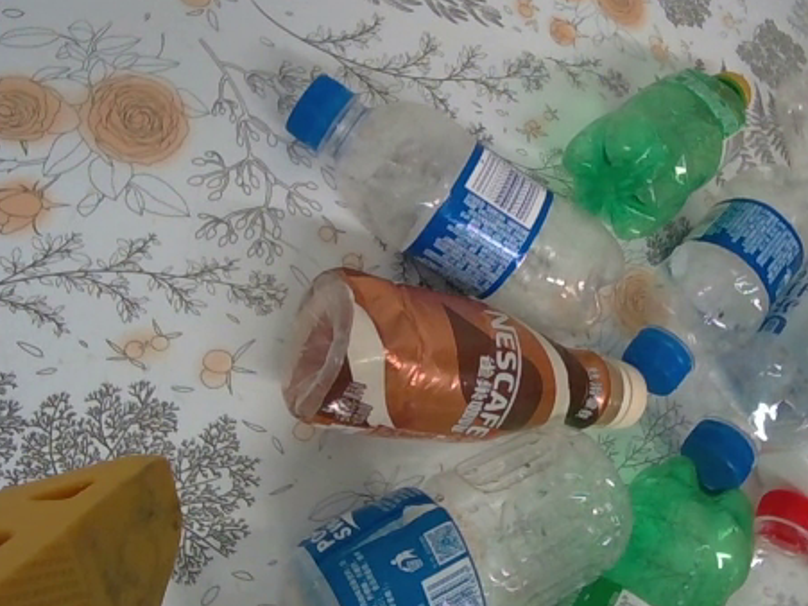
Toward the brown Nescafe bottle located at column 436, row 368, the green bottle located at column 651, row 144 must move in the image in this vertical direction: down.
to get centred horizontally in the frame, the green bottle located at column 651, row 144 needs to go left.
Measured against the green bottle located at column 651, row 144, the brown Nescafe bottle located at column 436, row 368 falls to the left in the image.
